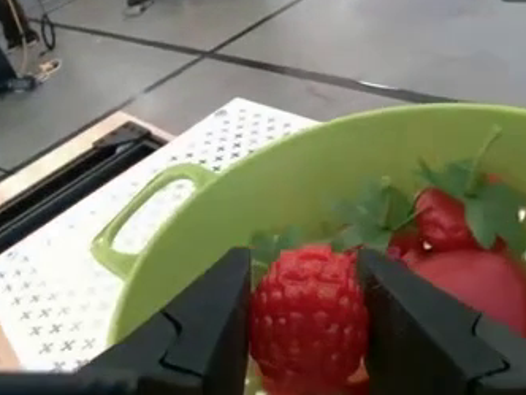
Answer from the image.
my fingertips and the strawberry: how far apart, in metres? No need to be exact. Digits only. 0.02
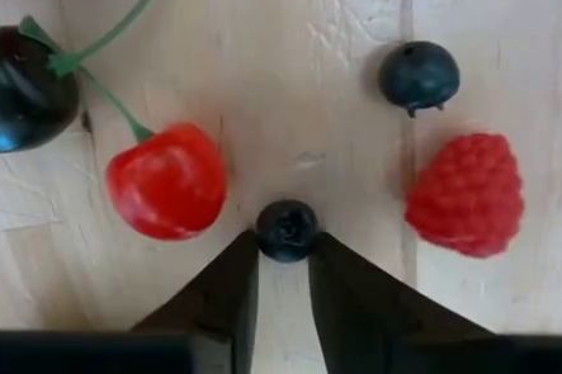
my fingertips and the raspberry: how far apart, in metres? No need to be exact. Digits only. 0.05
